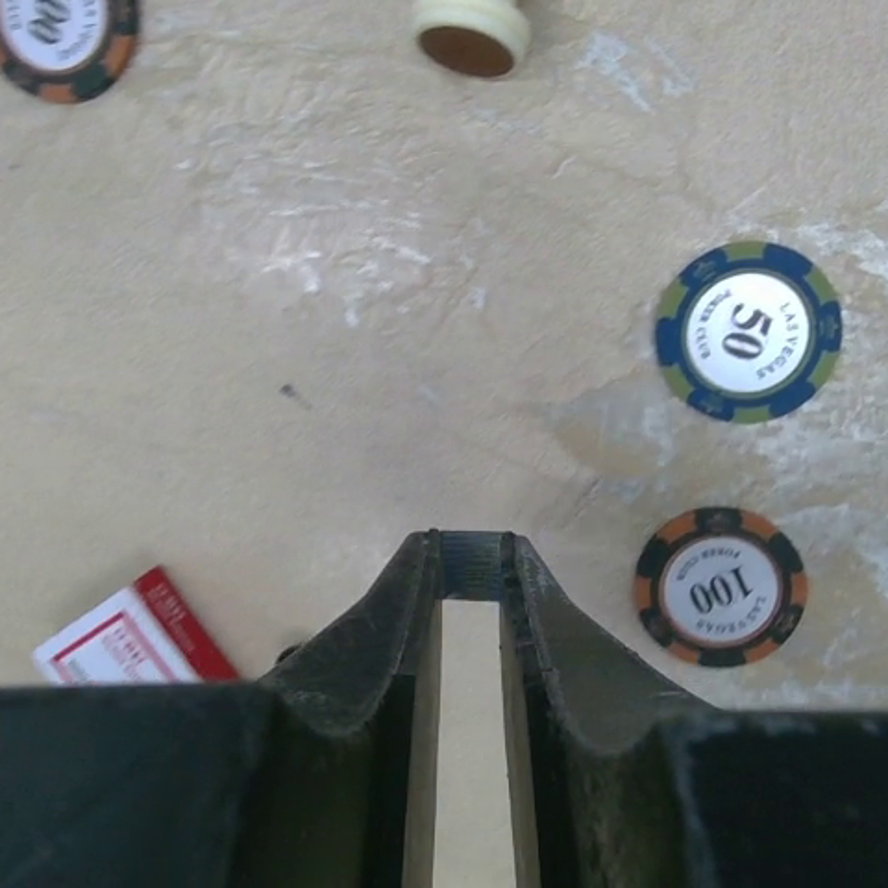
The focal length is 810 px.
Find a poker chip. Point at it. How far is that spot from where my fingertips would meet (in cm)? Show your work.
Where the fingertips would meet: at (468, 598), depth ≈ 14.8 cm
Poker chip: at (750, 306), depth ≈ 17.4 cm
Forward = object depth - fingertip depth = 17.4 - 14.8 = 2.6 cm
Right of the fingertips ≈ 6.1 cm
Down from the fingertips ≈ -5.8 cm
Total distance = √(forward² + right² + down²) = √(2.6² + 6.1² + (-5.8)²) = 8.8 cm
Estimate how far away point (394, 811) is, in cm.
5.8
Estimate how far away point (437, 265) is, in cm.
18.4
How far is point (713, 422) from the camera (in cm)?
18.3
